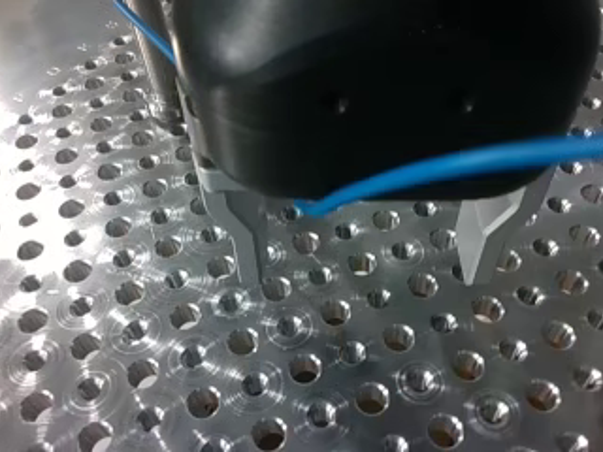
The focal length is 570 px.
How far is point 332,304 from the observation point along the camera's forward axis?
0.172m

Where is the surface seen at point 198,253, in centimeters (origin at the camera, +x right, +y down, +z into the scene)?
(-3.3, 0.9, 18.7)

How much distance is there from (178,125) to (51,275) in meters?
0.077

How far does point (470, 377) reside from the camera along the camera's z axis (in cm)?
15.6

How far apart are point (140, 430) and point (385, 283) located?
0.081m

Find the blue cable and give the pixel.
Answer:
[500, 157]

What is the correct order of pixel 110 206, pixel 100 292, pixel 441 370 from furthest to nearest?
pixel 110 206 → pixel 100 292 → pixel 441 370

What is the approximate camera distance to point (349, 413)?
149 millimetres

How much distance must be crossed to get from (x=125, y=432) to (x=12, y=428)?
0.030 metres

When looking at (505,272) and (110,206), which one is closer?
(505,272)

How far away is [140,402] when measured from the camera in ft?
0.508

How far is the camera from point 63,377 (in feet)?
0.529

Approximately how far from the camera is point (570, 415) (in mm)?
145

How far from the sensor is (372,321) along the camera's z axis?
0.167 metres

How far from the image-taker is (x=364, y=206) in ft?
0.643

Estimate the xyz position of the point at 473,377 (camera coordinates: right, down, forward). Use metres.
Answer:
(0.047, 0.042, 0.155)

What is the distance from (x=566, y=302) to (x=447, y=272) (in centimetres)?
3.5

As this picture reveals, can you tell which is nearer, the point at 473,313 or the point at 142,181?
the point at 473,313
